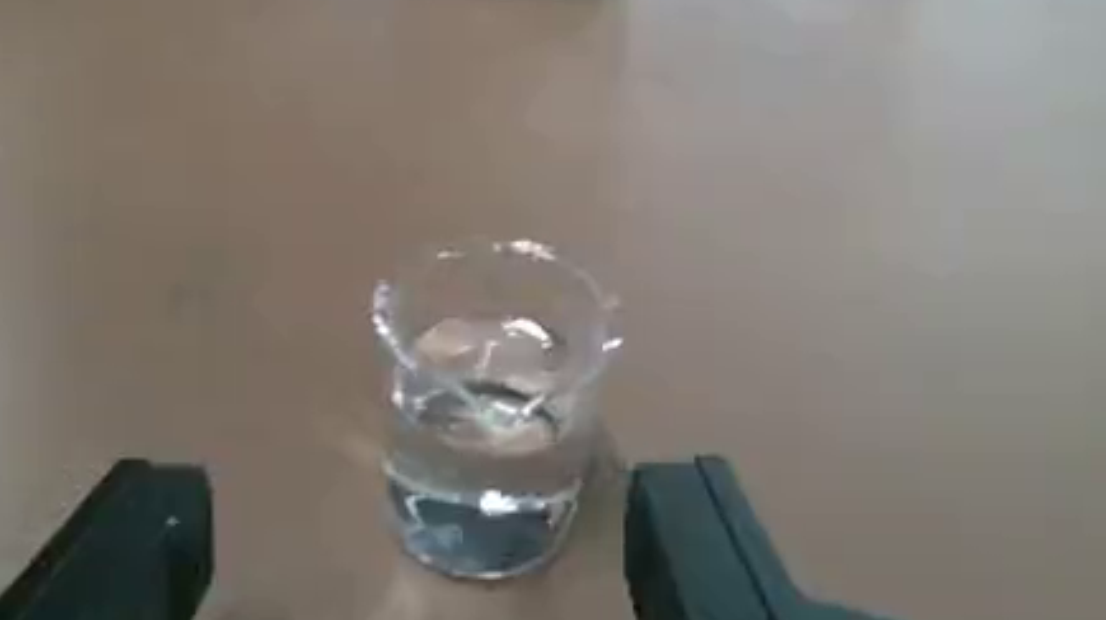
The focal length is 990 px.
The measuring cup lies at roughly 0.20 m from the camera.
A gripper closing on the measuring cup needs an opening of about 0.04 m.
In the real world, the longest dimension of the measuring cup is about 0.07 m.
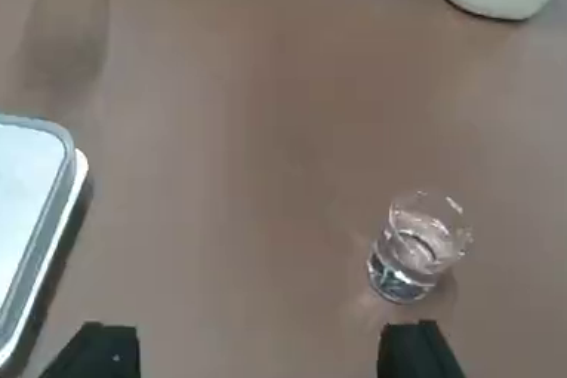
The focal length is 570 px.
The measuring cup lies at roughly 0.33 m from the camera.
